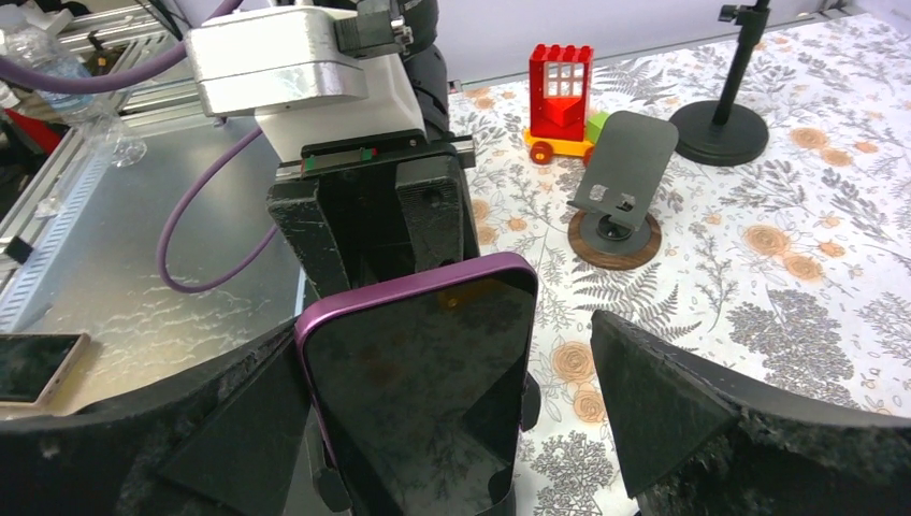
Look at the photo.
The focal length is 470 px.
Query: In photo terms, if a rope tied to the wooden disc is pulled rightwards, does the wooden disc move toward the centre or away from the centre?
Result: away from the centre
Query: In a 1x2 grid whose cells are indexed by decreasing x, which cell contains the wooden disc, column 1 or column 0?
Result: column 0
